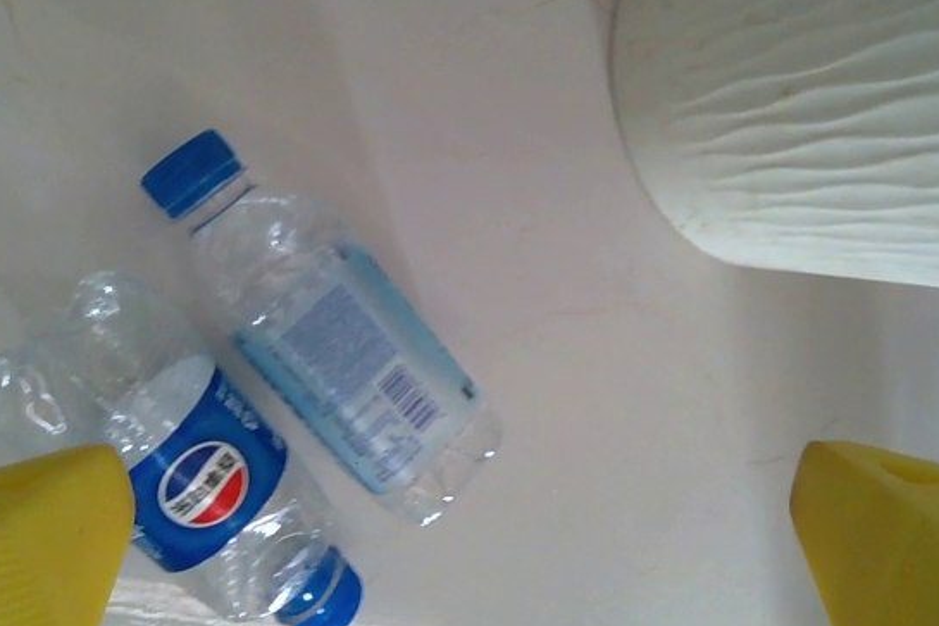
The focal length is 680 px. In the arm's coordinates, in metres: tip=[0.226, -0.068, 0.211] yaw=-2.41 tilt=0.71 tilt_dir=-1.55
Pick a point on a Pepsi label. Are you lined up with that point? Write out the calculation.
Pepsi label: pixel (190, 478)
Spot straight below the gripper: (235, 358)
Error right in the image ≈ -0.018 m
Error up in the image ≈ -0.034 m
Image right, in the arm's axes = (cos(yaw), sin(yaw)) = (cos(-2.41), sin(-2.41)) = (-0.744, -0.668)
Image up, in the arm's axes = (-sin(yaw), cos(yaw)) = (0.668, -0.744)
Move = error right * image right + error up * image up = -0.018 * (-0.744, -0.668) + (-0.034) * (0.668, -0.744) = (-0.009, 0.037) m
Target = tip + move = (0.226, -0.068) + (-0.009, 0.037) = (0.217, -0.031) m
Length of the move = sqrt((-0.009)^2 + 0.037^2) = 0.038 m
Lined up (within 0.02 m)? 0.038 >= 0.02, so no
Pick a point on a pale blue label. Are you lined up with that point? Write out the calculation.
Pale blue label: pixel (328, 350)
Spot straight below the gripper: (235, 358)
Error right in the image ≈ 0.027 m
Error up in the image ≈ 0.003 m
Image right, in the arm's axes = (cos(yaw), sin(yaw)) = (cos(-2.41), sin(-2.41)) = (-0.744, -0.668)
Image up, in the arm's axes = (-sin(yaw), cos(yaw)) = (0.668, -0.744)
Move = error right * image right + error up * image up = 0.027 * (-0.744, -0.668) + 0.003 * (0.668, -0.744) = (-0.018, -0.020) m
Target = tip + move = (0.226, -0.068) + (-0.018, -0.020) = (0.208, -0.088) m
Length of the move = sqrt((-0.018)^2 + (-0.020)^2) = 0.027 m
Lined up (within 0.02 m)? 0.027 >= 0.02, so no
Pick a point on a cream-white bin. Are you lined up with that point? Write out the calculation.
Cream-white bin: pixel (827, 73)
Spot straight below the gripper: (235, 358)
Error right in the image ≈ 0.194 m
Error up in the image ≈ 0.099 m
Image right, in the arm's axes = (cos(yaw), sin(yaw)) = (cos(-2.41), sin(-2.41)) = (-0.744, -0.668)
Image up, in the arm's axes = (-sin(yaw), cos(yaw)) = (0.668, -0.744)
Move = error right * image right + error up * image up = 0.194 * (-0.744, -0.668) + 0.099 * (0.668, -0.744) = (-0.078, -0.203) m
Target = tip + move = (0.226, -0.068) + (-0.078, -0.203) = (0.148, -0.271) m
Length of the move = sqrt((-0.078)^2 + (-0.203)^2) = 0.217 m
Lined up (within 0.02 m)? 0.217 >= 0.02, so no
